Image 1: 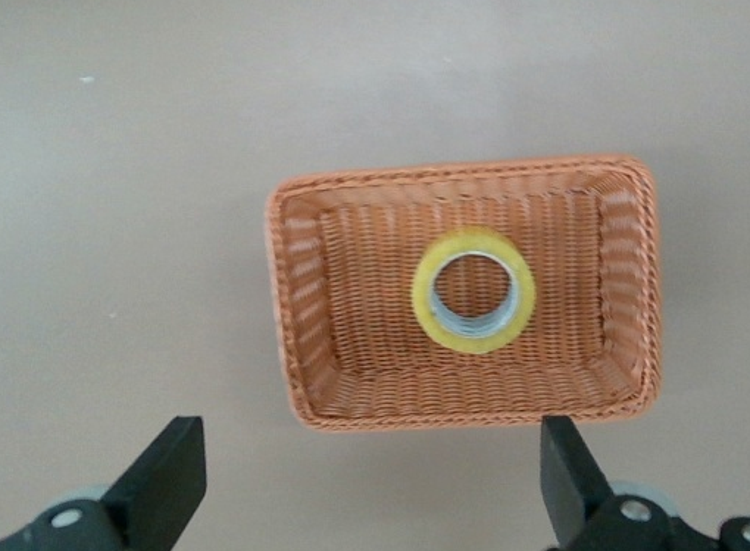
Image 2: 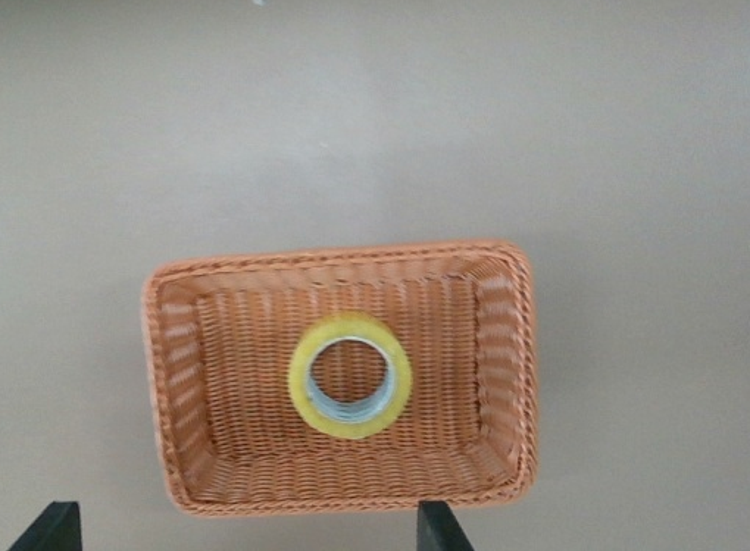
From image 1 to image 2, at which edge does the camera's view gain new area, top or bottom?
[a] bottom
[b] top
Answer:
b
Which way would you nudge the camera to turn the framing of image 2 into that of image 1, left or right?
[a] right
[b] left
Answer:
b
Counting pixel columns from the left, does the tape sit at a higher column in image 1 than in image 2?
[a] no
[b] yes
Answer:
b
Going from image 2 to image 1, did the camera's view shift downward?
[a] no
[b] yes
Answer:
b
